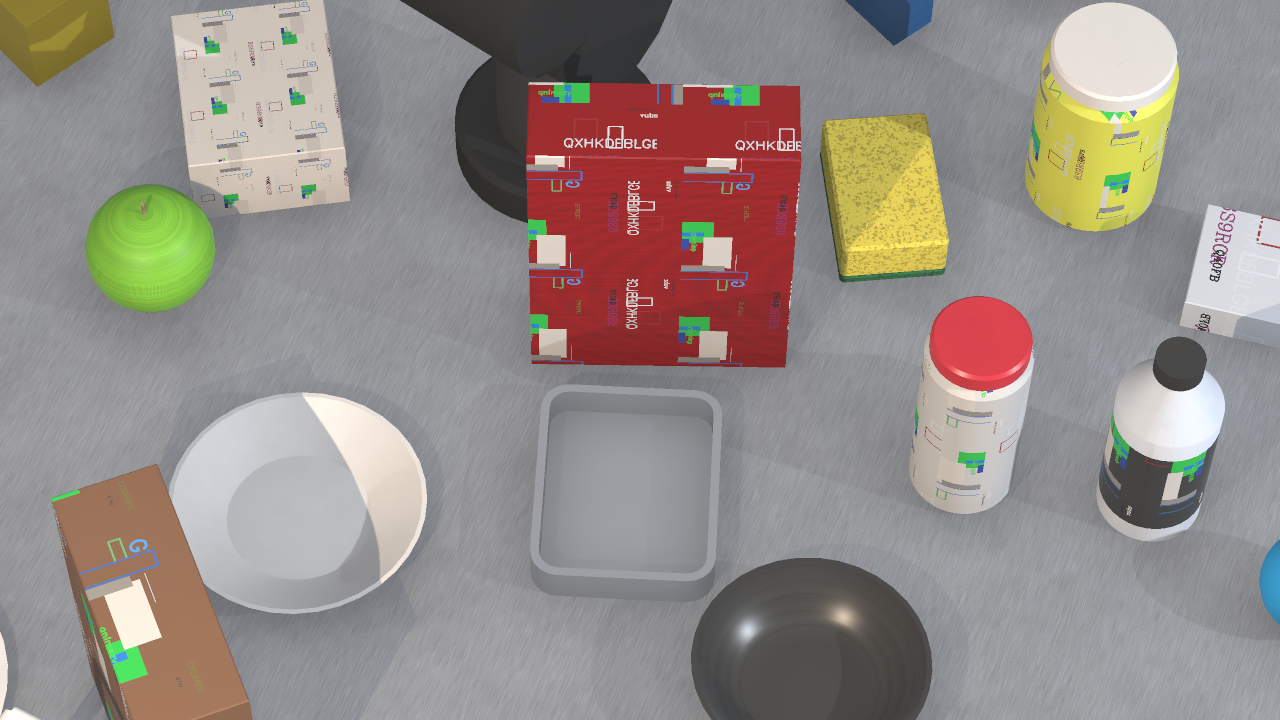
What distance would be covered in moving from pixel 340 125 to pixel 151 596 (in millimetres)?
460

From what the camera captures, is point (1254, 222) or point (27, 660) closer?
point (27, 660)

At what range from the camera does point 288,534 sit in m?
2.279

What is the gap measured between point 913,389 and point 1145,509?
0.579ft

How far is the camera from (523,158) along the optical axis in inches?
94.53

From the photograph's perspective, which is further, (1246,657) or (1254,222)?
(1254,222)

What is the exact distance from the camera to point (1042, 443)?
232.6cm

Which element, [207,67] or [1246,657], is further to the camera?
[207,67]

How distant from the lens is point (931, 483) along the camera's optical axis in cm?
227.5

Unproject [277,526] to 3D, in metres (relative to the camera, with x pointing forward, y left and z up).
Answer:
(2.282, 0.222, -0.102)

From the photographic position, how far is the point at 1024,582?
227.0cm

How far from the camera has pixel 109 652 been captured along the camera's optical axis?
200.7 cm

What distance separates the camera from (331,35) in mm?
2500

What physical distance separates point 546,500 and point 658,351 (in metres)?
0.124

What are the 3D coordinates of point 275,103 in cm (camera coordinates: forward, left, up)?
(239.4, 23.4, 16.5)

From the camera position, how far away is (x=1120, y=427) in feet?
7.269

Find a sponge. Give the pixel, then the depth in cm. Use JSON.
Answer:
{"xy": [883, 197], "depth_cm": 238.4}

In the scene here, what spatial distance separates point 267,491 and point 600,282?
24.3cm
